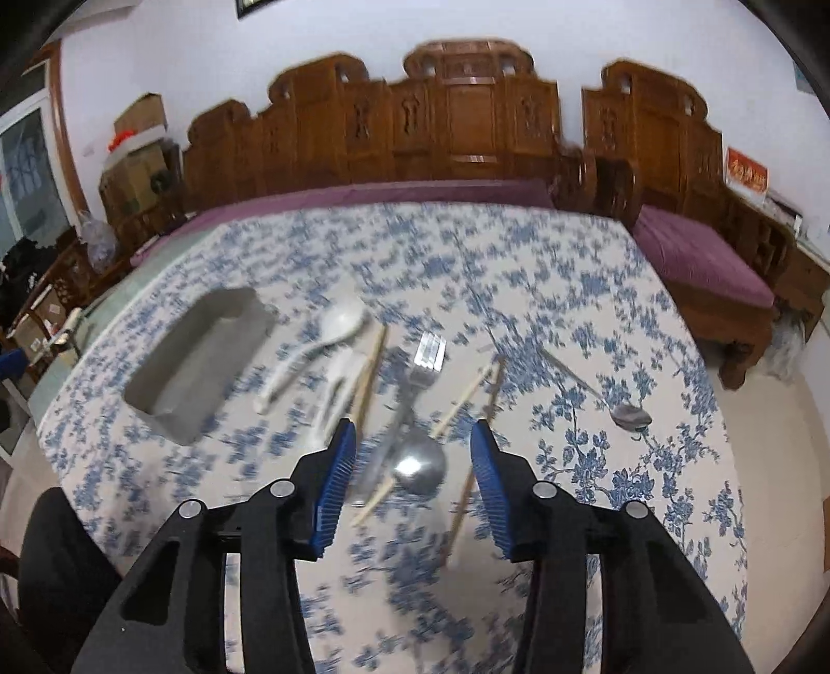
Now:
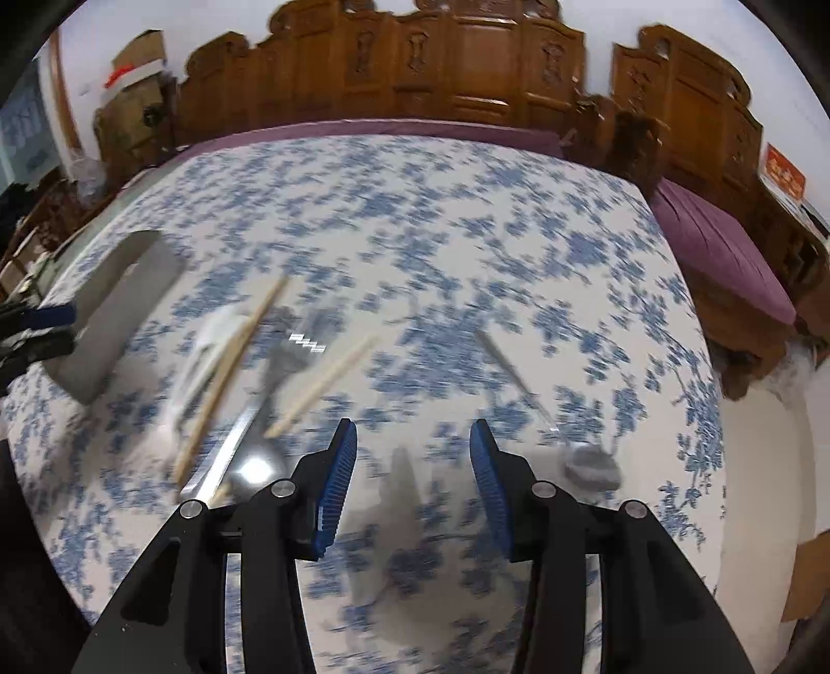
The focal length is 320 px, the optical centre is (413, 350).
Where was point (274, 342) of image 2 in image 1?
[396, 372]
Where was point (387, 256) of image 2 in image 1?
[459, 306]
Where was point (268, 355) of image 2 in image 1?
[395, 381]
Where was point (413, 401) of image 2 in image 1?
[513, 396]
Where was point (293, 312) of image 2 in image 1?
[403, 350]
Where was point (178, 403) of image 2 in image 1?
[324, 425]
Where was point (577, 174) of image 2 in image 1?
[574, 222]
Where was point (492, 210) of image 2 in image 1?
[521, 264]
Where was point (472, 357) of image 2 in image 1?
[541, 364]
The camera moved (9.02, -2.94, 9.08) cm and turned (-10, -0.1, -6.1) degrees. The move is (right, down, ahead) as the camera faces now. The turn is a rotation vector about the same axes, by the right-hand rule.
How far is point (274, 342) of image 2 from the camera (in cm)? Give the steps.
In image 1: (396, 372)
Lens distortion: too large to triangulate
Estimated depth ≈ 22.7 cm
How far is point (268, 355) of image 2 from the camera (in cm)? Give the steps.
In image 1: (395, 381)
Lens distortion: too large to triangulate
Estimated depth ≈ 22.0 cm
